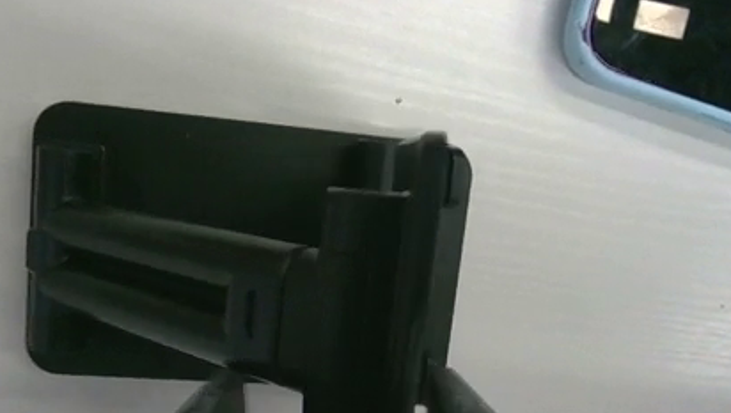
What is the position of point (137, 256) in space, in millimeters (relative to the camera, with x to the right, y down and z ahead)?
(-47, 10, 155)

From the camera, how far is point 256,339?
0.132 meters

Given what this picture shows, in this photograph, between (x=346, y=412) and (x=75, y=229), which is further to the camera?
(x=75, y=229)

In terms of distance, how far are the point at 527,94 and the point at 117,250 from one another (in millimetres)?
123

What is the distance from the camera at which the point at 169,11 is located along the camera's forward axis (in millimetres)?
200

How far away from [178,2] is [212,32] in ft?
0.036

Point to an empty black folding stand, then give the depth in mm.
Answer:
(204, 261), 142 mm

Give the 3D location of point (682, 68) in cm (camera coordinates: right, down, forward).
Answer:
(8.8, -3.8, 22.0)

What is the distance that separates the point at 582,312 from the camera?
0.234 metres

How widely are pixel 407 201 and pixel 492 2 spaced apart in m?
0.116

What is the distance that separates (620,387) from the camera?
23.9 centimetres

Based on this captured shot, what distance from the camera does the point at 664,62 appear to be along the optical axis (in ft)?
0.719

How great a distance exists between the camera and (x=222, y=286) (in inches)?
5.65

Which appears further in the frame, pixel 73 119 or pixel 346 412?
pixel 73 119

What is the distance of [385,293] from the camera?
0.397 ft

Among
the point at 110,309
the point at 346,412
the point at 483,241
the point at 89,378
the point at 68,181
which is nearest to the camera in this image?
the point at 346,412

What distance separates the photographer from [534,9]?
22.1 cm

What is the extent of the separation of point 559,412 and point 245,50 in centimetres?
14.3
